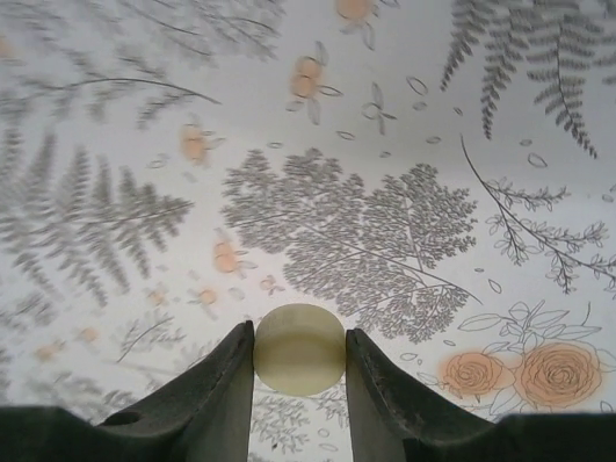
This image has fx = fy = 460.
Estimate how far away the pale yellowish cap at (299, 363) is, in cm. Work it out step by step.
True span ≈ 3.0 cm
Edges: (299, 303), (299, 396)
Span in the image = 396 - 303 = 93 px
Distance from the camera = focal length · true span / span in the image = 460 · 3.0 / 93 = 14.8 cm
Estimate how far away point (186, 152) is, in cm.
22.2
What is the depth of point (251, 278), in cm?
24.1
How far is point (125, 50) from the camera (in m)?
0.208
